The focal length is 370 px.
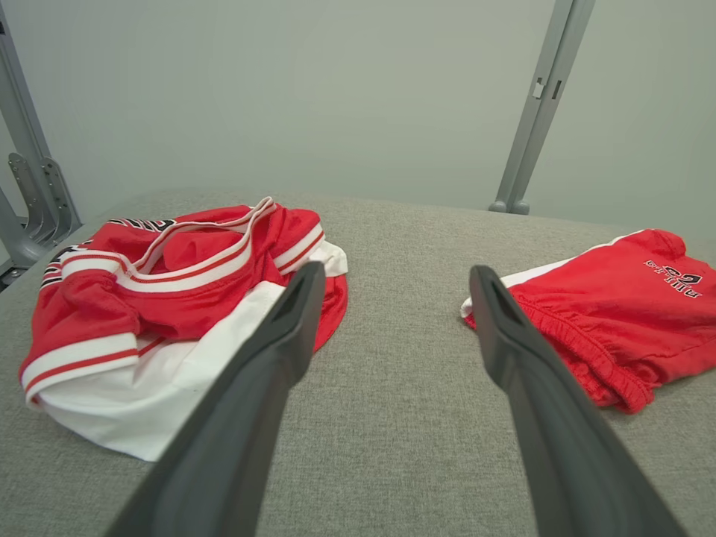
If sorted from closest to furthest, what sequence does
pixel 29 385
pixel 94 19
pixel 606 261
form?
pixel 29 385
pixel 606 261
pixel 94 19

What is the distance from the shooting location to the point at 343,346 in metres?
0.258

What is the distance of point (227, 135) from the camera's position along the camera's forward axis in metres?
0.711

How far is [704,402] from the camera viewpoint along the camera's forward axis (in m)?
0.233

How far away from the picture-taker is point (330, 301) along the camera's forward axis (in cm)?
28.2

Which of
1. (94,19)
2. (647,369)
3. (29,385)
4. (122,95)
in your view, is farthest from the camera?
(122,95)

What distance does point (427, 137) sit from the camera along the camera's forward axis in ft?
2.270

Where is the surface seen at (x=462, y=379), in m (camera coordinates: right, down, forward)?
(0.071, 0.075, 0.241)

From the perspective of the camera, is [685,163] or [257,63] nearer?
[257,63]

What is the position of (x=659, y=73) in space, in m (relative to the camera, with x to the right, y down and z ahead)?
(0.563, -0.365, 0.603)

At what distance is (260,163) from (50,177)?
435 mm

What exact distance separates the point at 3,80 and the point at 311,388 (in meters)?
0.837

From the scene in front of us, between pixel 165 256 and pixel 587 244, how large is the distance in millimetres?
427

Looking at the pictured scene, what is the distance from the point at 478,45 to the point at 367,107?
220 millimetres

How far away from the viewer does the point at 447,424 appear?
0.218 m

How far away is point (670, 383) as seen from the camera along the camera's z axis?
0.800ft

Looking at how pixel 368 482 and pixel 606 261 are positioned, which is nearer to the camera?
pixel 368 482

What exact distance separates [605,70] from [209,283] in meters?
0.762

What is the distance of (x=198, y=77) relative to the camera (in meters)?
0.653

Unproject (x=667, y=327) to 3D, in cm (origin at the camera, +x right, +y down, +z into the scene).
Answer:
(23.4, 4.5, 25.3)

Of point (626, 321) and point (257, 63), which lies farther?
point (257, 63)

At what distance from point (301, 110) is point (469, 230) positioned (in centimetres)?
43.9

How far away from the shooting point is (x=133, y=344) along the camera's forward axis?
18.5cm
